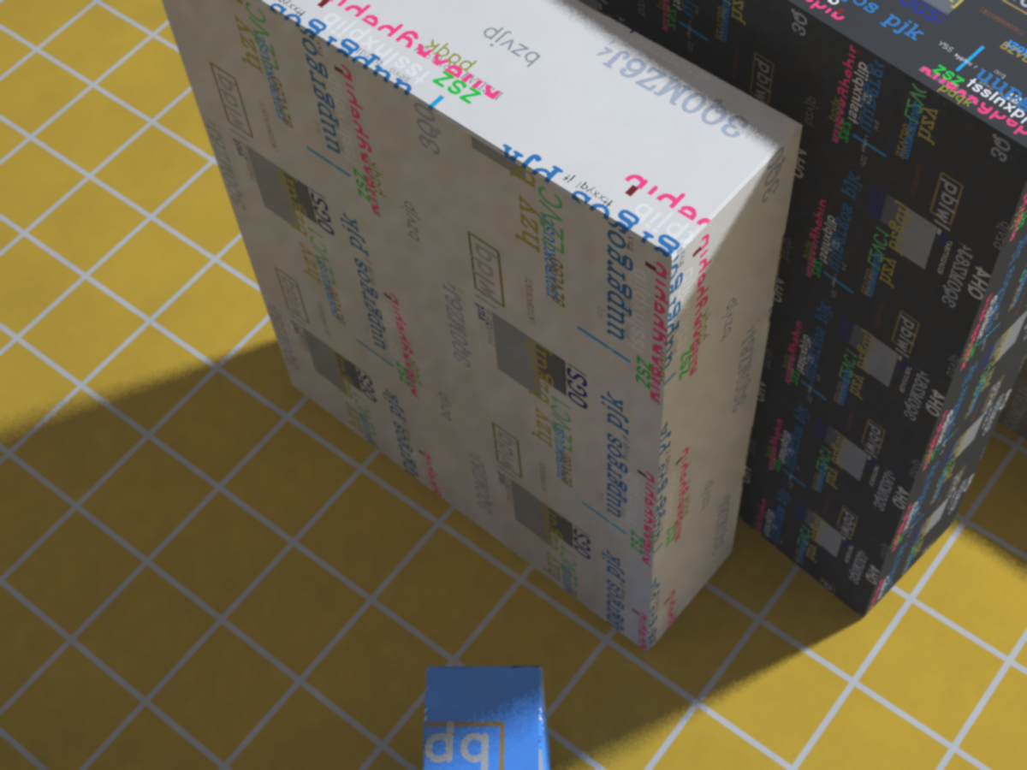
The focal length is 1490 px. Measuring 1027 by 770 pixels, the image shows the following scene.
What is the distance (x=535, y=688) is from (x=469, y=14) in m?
0.21

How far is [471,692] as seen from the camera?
0.48 m

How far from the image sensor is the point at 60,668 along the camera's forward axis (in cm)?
58.9

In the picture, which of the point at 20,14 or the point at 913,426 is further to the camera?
the point at 20,14

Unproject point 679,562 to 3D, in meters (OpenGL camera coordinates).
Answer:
(0.060, -0.064, -0.540)

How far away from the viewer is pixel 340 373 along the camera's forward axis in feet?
1.96

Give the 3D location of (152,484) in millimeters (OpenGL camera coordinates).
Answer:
(-153, -42, -631)

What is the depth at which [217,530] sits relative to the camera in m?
0.62

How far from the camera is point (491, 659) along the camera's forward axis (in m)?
0.58

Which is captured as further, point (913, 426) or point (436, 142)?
point (913, 426)

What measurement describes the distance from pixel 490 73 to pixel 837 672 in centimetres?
29.2

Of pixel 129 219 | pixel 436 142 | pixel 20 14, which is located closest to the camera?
pixel 436 142

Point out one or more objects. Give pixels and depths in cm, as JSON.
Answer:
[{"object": "box", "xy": [513, 263], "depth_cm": 42.2}]

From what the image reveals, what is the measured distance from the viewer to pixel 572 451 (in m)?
0.49

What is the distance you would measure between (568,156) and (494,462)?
0.620 ft

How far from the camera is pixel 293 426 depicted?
2.108ft

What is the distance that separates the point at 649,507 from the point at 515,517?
105 mm

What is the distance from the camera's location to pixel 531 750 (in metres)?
0.47
